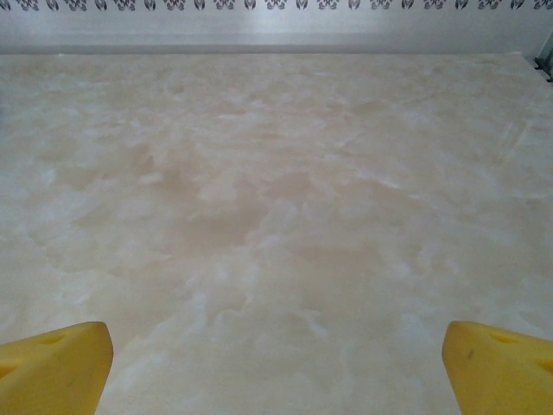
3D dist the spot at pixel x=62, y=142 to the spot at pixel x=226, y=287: 20.8 cm
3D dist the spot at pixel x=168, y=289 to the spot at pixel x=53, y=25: 41.4 cm
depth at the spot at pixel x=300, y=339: 17.2 cm
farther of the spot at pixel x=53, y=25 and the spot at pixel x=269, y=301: the spot at pixel x=53, y=25
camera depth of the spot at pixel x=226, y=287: 19.2 cm
